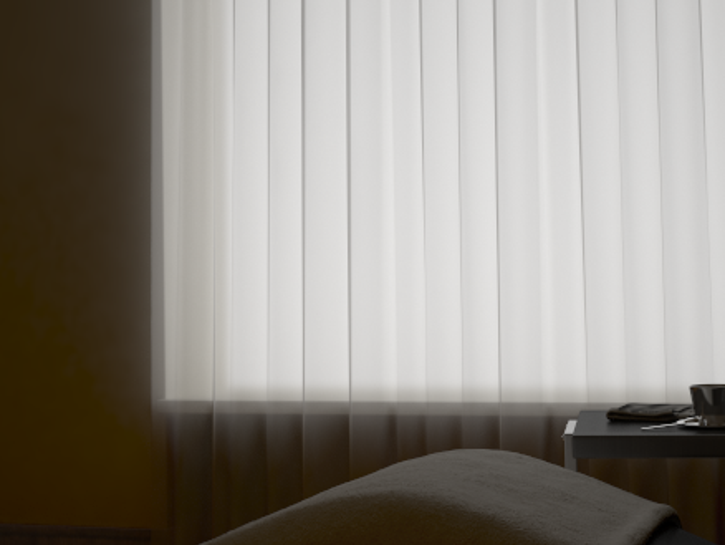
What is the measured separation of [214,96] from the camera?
4.25 m

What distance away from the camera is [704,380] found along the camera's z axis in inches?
149

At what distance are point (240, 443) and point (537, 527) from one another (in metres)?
2.15

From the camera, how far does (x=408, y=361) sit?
4.06 meters

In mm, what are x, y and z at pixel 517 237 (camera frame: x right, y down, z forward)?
(420, -95, 3954)

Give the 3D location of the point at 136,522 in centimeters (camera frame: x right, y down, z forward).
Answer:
(-67, 74, 443)

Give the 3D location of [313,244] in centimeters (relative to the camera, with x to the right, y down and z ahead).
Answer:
(-14, -8, 413)

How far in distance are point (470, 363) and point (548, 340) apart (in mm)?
220

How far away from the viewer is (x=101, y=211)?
4.47 metres

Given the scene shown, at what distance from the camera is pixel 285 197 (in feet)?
13.7

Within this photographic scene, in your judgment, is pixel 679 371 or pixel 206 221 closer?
pixel 679 371

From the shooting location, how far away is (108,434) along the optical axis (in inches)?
176

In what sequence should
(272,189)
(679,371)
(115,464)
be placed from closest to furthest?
(679,371)
(272,189)
(115,464)

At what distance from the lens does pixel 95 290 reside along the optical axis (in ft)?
14.7

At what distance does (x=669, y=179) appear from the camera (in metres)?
3.81

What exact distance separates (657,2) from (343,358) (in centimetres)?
131

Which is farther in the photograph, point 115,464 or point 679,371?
point 115,464

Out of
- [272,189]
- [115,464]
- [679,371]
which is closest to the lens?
[679,371]

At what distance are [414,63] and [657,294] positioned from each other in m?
0.92

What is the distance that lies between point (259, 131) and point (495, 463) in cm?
193

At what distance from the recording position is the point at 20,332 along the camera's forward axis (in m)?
4.56

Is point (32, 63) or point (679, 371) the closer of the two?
point (679, 371)

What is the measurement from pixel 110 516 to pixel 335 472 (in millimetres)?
764
